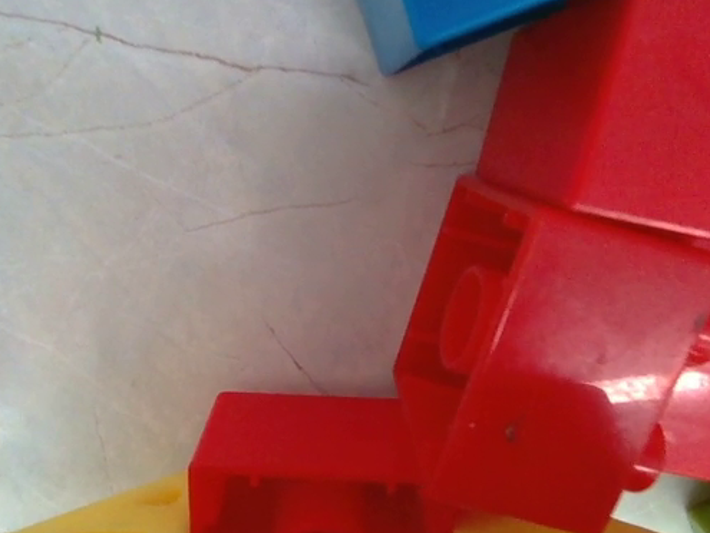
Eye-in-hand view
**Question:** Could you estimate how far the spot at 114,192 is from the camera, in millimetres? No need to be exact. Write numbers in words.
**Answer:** seventy-eight millimetres

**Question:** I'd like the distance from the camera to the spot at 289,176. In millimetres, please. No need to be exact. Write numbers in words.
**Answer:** seventy-nine millimetres

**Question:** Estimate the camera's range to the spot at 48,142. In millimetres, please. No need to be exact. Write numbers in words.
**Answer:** seventy-six millimetres

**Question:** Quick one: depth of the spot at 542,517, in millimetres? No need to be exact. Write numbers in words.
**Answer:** fifty-eight millimetres

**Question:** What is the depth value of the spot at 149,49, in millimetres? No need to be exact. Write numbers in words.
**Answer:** seventy-four millimetres

